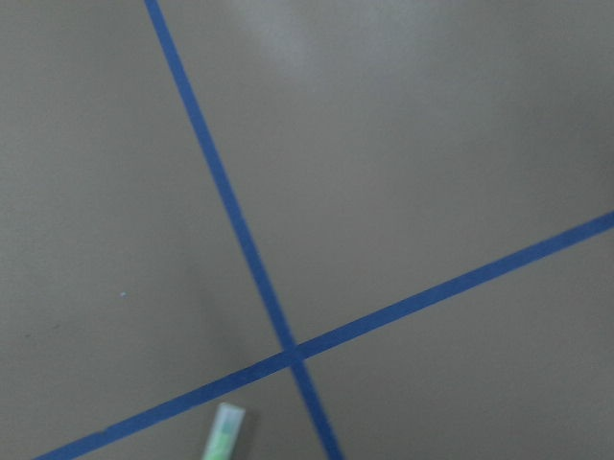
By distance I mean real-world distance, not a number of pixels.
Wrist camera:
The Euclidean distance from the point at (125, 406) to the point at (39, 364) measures 6.9 centimeters.
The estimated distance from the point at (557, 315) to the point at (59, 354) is 33.1 centimeters.
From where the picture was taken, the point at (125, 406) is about 29.4 centimeters away.
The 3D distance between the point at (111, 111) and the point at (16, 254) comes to 12.6 centimeters.
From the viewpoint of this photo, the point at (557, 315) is 28.3 centimeters away.
